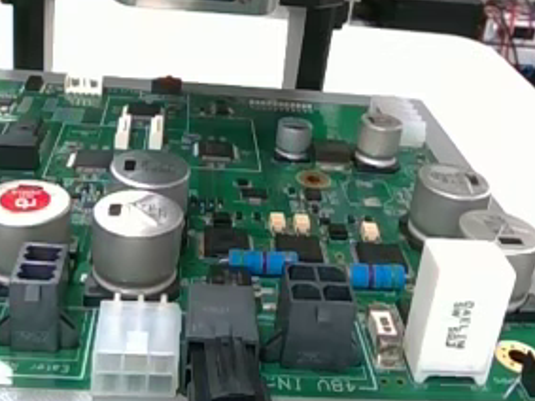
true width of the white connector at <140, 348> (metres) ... 0.015
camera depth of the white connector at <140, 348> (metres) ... 0.127
